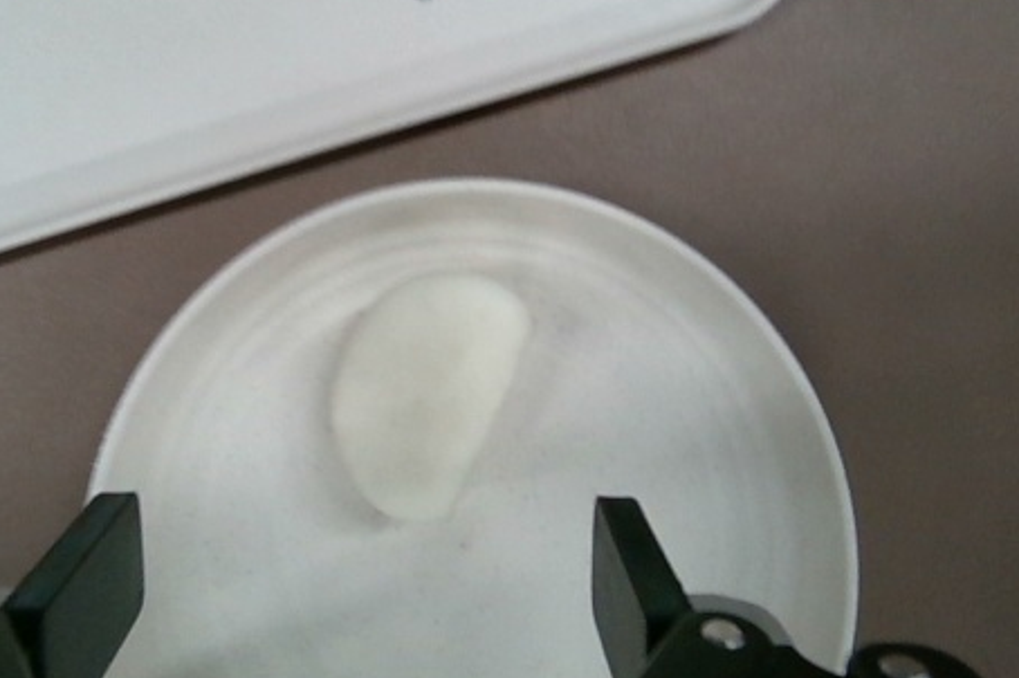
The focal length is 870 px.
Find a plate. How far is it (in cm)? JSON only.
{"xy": [310, 622], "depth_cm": 23.2}
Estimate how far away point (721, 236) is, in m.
0.250
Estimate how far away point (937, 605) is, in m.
0.243
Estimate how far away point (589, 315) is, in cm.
23.6
